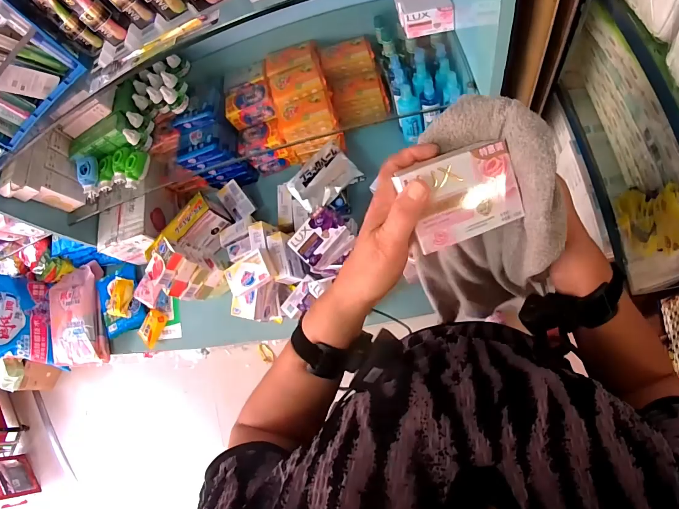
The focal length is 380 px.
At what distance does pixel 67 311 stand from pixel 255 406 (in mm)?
1025

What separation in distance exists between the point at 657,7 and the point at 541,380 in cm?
38.9

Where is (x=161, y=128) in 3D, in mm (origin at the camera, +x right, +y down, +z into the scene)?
(-459, -305, 837)

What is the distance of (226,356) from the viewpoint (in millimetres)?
1584

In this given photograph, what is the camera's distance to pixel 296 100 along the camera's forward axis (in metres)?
0.754

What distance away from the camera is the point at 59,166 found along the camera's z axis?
0.672 m

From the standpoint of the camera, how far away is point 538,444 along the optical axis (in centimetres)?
19.0

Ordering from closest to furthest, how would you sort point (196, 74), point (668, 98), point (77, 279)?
point (668, 98) → point (196, 74) → point (77, 279)

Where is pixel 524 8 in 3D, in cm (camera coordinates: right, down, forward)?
(22.9, -32.2, 36.9)

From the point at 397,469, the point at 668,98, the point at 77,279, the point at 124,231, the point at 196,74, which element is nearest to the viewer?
the point at 397,469

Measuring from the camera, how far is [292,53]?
2.470ft

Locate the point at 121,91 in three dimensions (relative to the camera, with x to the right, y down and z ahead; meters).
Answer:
(-0.504, -0.349, 0.687)

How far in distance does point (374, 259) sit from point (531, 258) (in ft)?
0.401

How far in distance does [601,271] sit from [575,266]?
27 millimetres

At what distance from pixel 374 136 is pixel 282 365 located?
0.676 metres

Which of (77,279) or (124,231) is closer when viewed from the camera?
(124,231)

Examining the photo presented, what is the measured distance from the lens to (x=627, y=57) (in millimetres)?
313

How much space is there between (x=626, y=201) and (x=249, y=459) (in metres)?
0.559

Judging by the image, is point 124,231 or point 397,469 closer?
point 397,469

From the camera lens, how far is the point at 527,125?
0.784 ft

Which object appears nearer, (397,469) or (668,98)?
(397,469)

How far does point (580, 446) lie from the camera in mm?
173

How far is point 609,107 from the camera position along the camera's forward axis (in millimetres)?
451
